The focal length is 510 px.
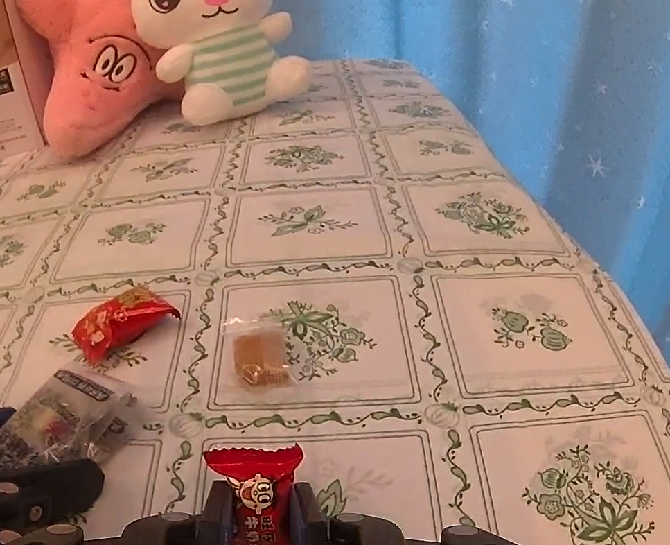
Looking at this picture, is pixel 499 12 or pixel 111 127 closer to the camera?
pixel 111 127

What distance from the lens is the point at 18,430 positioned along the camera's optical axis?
0.159 m

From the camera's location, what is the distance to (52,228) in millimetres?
302

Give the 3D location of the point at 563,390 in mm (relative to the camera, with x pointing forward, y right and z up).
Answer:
(197, 96, -44)

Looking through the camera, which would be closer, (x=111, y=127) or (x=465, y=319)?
(x=465, y=319)

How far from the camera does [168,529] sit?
8.1cm

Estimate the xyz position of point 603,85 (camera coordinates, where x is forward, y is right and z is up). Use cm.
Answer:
(57.9, 35.1, 25.5)

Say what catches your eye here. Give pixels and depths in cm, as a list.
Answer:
- bench (506, 308): 23.5 cm
- brown sweet (260, 356): 20.8 cm
- small red wrapped candy (255, 502): 12.0 cm
- red crinkled snack wrapper (123, 322): 21.3 cm

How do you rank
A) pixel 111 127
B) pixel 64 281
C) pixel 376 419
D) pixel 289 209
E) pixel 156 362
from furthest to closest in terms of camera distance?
pixel 111 127 > pixel 289 209 > pixel 64 281 > pixel 156 362 > pixel 376 419

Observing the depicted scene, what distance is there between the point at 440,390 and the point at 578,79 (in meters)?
0.580

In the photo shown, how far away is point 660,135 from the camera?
22.31 inches

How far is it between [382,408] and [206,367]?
75 mm

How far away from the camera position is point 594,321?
229 millimetres

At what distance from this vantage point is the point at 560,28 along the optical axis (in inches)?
22.28

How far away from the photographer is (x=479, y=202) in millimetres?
304

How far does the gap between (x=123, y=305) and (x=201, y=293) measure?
0.133 feet

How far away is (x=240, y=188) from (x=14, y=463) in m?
0.219

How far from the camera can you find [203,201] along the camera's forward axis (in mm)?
312
